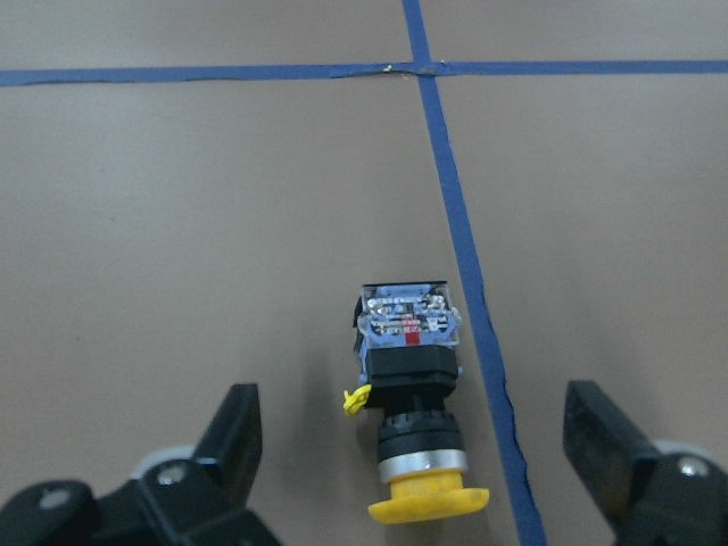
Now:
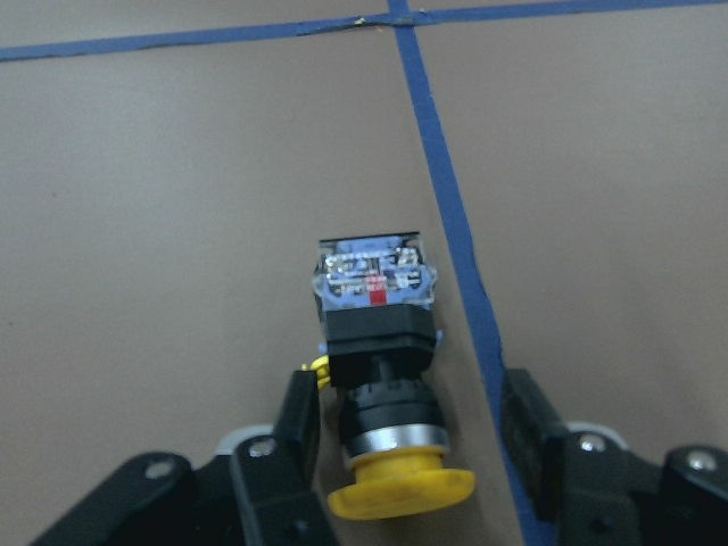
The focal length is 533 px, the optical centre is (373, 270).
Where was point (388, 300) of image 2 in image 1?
[421, 341]
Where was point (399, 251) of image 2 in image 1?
[430, 298]
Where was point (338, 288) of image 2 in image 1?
[378, 328]
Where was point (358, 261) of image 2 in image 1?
[396, 305]
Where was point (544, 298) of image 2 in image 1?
[542, 337]
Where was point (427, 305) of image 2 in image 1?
[451, 346]
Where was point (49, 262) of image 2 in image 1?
[110, 283]
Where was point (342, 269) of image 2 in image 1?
[382, 311]
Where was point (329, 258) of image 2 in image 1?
[370, 300]
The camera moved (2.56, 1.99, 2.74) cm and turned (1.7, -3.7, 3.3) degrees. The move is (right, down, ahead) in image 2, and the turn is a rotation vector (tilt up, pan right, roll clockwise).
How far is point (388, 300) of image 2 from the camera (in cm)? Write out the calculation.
In image 1: (421, 341)
Lens distortion: small
Corrected for the turn = (421, 341) rotated by (-1.7, 3.7, -3.3) degrees = (461, 354)
Shift in x = 461 - 388 = 73 px
Pixels from centre = 461 - 373 = 88 px
Depth = (focal length * move right - pixels from centre * move ahead) / shift = (533 * 2.56 - 88 * 2.74) / 73 = (1364.48 - 241.12) / 73 = 1123.36 / 73 = 15.4 cm
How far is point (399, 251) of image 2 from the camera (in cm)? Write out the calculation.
In image 1: (430, 298)
Lens distortion: small
Corrected for the turn = (430, 298) rotated by (-1.7, 3.7, -3.3) degrees = (467, 310)
Shift in x = 467 - 399 = 68 px
Pixels from centre = 467 - 373 = 94 px
Depth = (focal length * move right - pixels from centre * move ahead) / shift = (533 * 2.56 - 94 * 2.74) / 68 = (1364.48 - 257.56) / 68 = 1106.92 / 68 = 16.3 cm
